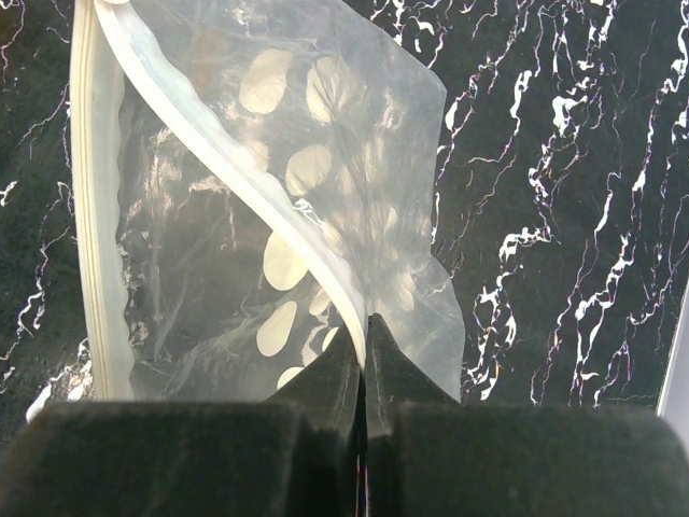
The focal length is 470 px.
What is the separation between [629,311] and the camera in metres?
0.46

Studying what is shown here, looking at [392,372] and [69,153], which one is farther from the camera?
[69,153]

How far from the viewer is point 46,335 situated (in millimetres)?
285

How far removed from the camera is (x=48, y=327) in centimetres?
28.6

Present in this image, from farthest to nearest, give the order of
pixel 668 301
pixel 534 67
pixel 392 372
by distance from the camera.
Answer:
pixel 668 301 > pixel 534 67 > pixel 392 372

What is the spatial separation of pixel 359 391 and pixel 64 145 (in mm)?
283

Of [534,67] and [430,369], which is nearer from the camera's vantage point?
[430,369]

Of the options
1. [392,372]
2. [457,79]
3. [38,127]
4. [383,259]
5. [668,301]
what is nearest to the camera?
[392,372]

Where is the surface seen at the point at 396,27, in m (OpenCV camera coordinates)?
(0.043, -0.189, 0.382)

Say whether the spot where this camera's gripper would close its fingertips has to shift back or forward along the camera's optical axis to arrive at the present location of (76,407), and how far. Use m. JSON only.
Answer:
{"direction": "back", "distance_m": 0.113}

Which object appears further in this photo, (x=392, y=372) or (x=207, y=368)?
(x=207, y=368)

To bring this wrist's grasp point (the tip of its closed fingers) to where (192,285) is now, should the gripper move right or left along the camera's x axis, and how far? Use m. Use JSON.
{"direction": "left", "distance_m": 0.108}

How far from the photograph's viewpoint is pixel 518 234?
0.42m

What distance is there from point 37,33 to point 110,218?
0.12 meters

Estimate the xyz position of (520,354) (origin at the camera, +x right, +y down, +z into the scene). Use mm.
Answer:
(159, 87, 412)

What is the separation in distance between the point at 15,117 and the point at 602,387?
523 mm

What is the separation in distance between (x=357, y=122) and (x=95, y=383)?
10.17 inches

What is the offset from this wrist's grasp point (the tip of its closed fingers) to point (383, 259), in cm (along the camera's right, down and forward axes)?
(2.4, -2.0, 21.0)

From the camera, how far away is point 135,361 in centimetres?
30.5

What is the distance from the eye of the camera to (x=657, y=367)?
1.562 ft

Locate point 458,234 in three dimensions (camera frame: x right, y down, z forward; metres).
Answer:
(0.097, -0.020, 0.393)

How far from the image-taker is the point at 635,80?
48.5 centimetres

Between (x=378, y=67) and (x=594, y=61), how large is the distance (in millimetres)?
252

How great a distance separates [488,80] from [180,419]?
0.44 meters

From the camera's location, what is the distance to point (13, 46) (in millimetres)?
287

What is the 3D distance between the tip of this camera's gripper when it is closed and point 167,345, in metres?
0.21

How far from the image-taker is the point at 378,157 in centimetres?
36.9
